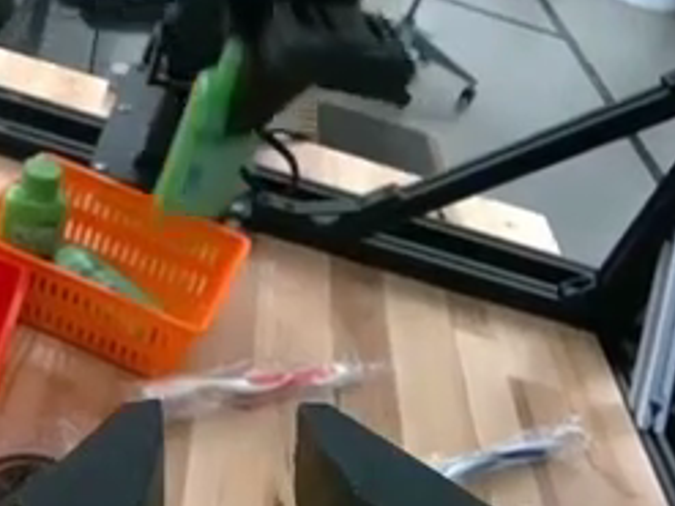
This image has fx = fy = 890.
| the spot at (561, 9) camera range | 4873 millimeters |
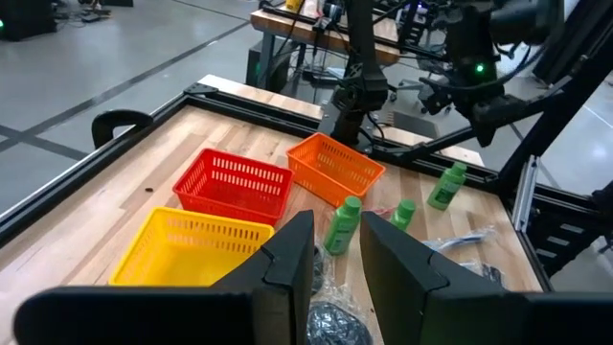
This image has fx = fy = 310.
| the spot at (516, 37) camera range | 385 millimeters |
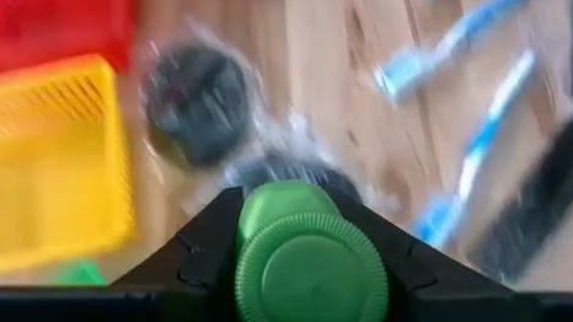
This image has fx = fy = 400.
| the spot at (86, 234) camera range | 255 millimeters |
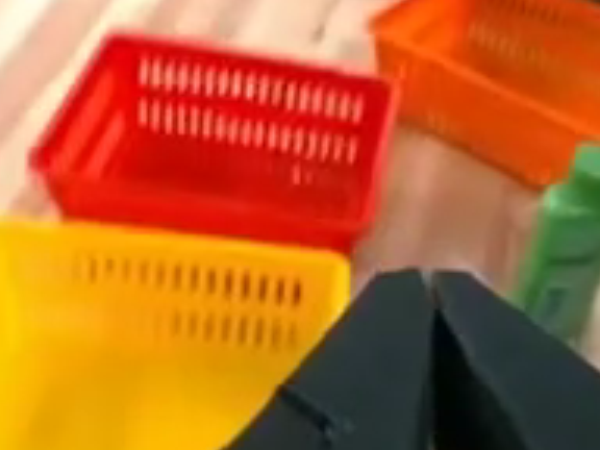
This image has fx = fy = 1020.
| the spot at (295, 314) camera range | 423 millimeters |
